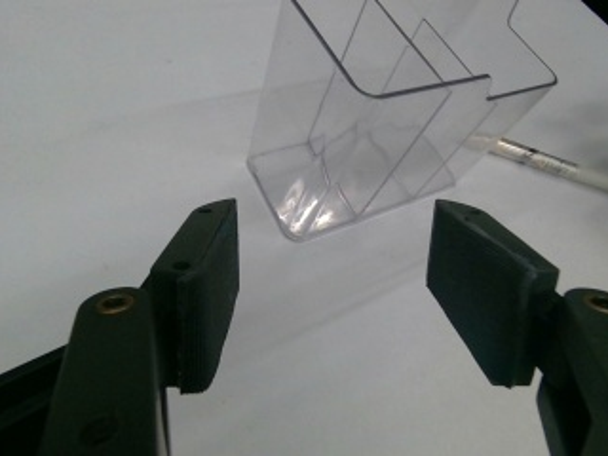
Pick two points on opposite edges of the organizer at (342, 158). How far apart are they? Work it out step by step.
Real size ≈ 12.9 cm
Edges: (257, 120), (515, 120)
Size in the image = 515 - 257 = 258 px
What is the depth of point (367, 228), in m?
0.232
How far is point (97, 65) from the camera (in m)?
0.235
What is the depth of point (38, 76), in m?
0.221
